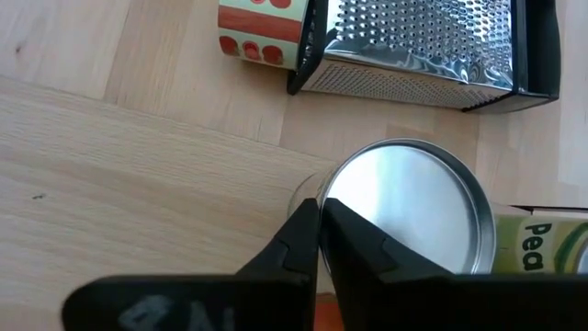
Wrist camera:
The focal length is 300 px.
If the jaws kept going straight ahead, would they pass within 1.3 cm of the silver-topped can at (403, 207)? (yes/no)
no
